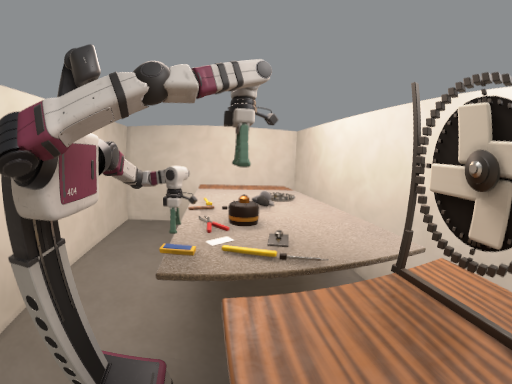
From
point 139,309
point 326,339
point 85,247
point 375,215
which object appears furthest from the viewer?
point 85,247

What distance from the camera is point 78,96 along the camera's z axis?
25.6 cm

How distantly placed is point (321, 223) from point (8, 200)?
1.55 metres

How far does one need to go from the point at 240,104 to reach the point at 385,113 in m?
1.81

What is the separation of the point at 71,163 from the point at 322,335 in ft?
2.33

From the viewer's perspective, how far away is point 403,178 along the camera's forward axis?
1.54 meters

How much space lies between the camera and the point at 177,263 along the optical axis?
30.31 inches

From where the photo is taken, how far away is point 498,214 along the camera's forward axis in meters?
0.31

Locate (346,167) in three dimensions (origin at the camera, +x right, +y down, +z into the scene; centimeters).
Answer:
(105.3, -28.5, 241.3)

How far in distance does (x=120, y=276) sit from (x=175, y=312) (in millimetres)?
802

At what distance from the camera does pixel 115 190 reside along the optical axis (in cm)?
307.0

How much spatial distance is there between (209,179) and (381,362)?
145.91 inches

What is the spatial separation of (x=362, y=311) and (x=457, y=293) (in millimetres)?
410

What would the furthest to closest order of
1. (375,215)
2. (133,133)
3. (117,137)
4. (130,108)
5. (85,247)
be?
(133,133) > (117,137) > (85,247) > (375,215) > (130,108)

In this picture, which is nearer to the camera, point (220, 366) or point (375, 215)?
point (220, 366)

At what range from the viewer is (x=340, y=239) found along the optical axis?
1.10 metres

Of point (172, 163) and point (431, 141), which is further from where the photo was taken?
point (172, 163)

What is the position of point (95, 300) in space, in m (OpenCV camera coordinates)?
(-1.320, 0.892, 1.325)

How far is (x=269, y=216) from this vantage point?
154.7 centimetres

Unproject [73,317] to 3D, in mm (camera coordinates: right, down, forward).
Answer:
(-631, 434, 489)

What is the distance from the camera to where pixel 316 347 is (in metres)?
0.39

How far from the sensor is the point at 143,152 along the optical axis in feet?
11.53

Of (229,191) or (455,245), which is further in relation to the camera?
(229,191)
